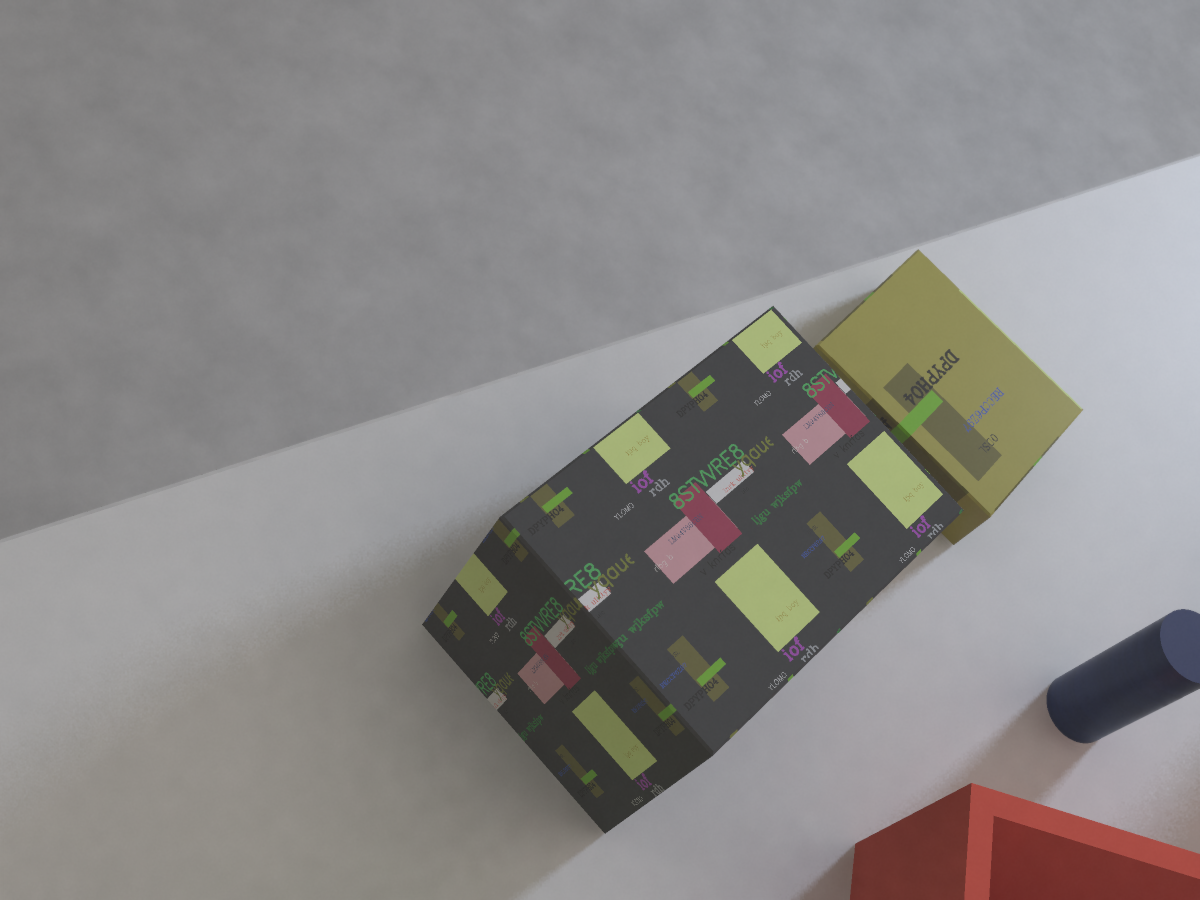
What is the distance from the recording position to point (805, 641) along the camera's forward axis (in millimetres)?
496

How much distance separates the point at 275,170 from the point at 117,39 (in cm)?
18.5

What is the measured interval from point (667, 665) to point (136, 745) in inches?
6.35

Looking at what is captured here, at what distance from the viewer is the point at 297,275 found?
1.49m

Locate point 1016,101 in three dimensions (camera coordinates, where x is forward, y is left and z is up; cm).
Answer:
(190.8, -46.7, 39.1)

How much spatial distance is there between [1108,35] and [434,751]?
172.1 cm

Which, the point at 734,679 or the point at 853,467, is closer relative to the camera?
the point at 734,679

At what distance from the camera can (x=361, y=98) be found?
5.230 feet

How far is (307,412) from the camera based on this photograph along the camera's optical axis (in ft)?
4.69

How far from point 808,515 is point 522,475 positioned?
118 mm

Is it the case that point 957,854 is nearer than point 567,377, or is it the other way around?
point 957,854

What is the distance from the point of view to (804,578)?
1.660 ft

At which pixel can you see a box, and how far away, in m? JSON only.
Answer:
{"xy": [687, 568], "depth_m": 0.494}

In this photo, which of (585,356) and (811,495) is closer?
(811,495)

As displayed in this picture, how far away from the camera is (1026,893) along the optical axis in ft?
1.84

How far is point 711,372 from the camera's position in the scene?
0.53 m

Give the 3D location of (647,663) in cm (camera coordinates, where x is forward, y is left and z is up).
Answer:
(47.5, -1.3, -6.0)

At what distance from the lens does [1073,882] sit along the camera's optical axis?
1.789 feet
